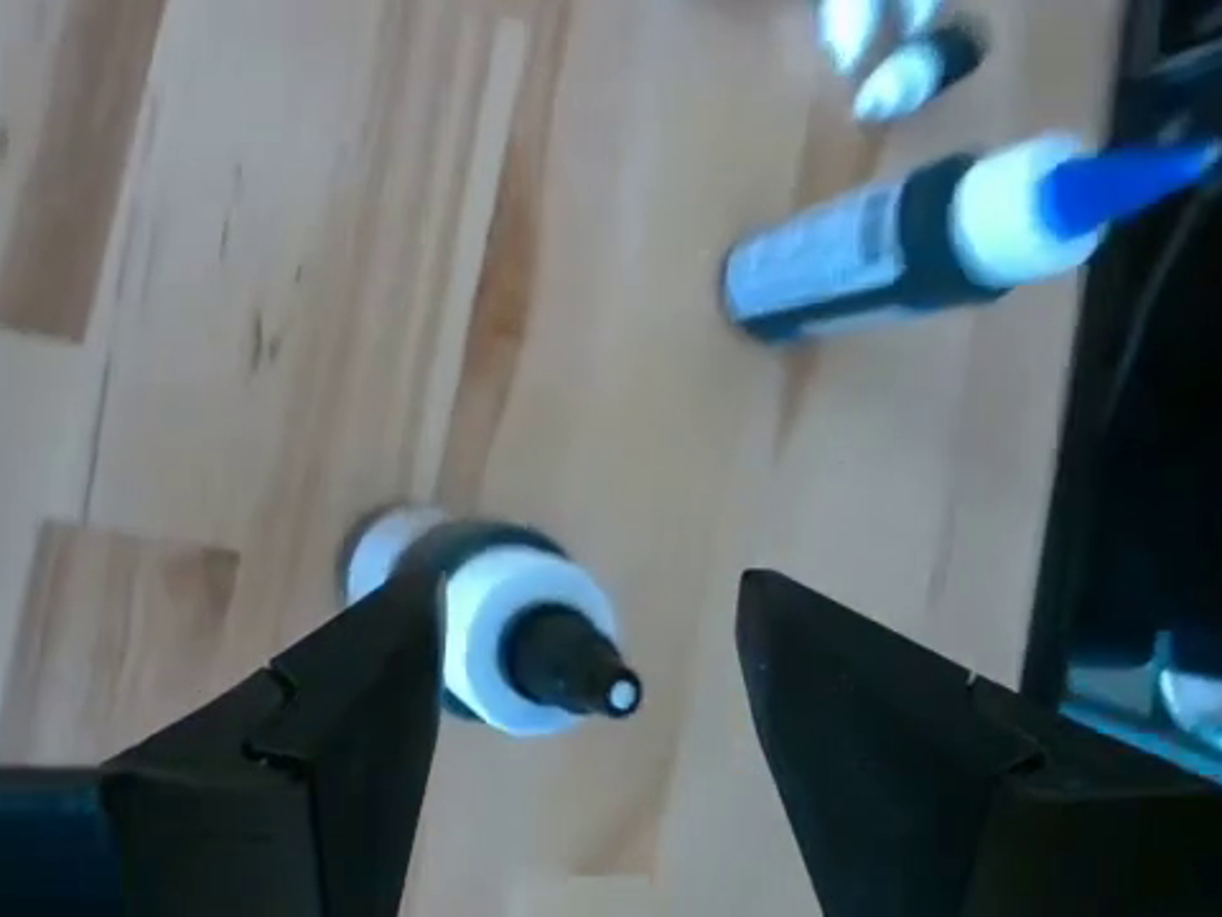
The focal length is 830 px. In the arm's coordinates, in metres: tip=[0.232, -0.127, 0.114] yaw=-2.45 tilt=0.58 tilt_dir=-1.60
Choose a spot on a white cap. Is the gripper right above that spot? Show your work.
White cap: pixel (482, 650)
Where the gripper would land: (553, 599)
Error right in the image ~ -0.011 m
Error up in the image ~ -0.008 m
Image right, in the arm's axes = (cos(yaw), sin(yaw)) = (cos(-2.45), sin(-2.45)) = (-0.770, -0.638)
Image up, in the arm's axes = (-sin(yaw), cos(yaw)) = (0.638, -0.770)
Move = error right * image right + error up * image up = -0.011 * (-0.770, -0.638) + (-0.008) * (0.638, -0.770) = (0.003, 0.013) m
New position = tip + move = (0.232, -0.127) + (0.003, 0.013) = (0.235, -0.114) m
Distance to move = sqrt(0.003**2 + 0.013**2) = 0.013 m
Lined up (within 0.02 m)? 0.013 < 0.02, so yes
